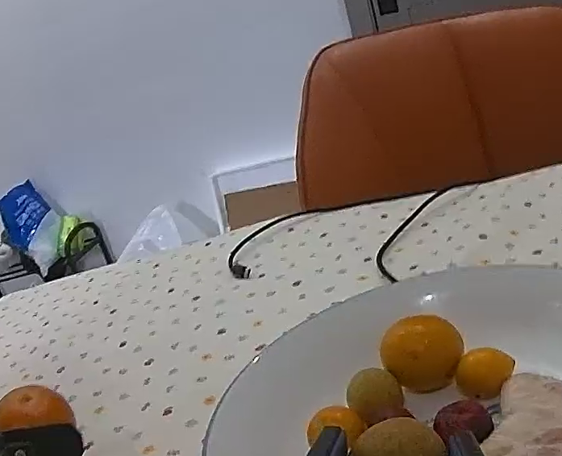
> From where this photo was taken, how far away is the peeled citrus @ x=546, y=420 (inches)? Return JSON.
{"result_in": 8.1}
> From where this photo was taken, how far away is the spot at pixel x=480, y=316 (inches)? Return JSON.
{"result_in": 11.5}
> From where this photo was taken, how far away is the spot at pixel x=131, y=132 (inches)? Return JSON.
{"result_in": 75.9}
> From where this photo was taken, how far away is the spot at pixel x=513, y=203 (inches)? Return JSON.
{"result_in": 18.3}
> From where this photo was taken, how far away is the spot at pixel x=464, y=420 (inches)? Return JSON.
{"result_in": 8.7}
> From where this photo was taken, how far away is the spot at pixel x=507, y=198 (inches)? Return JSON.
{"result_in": 18.7}
